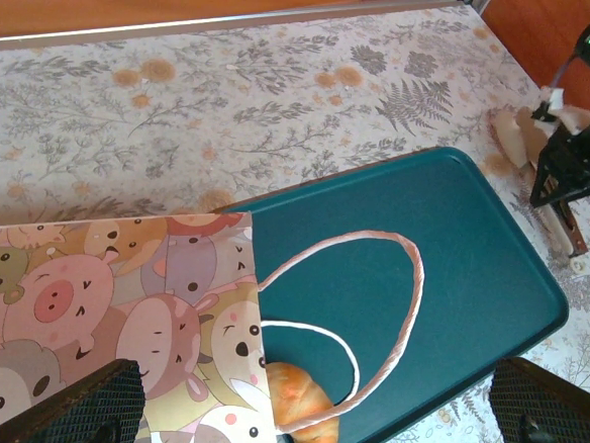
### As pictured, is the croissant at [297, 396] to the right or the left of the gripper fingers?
Left.

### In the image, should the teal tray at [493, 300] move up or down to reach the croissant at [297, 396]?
Down.

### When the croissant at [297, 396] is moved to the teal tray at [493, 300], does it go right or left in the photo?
Right.

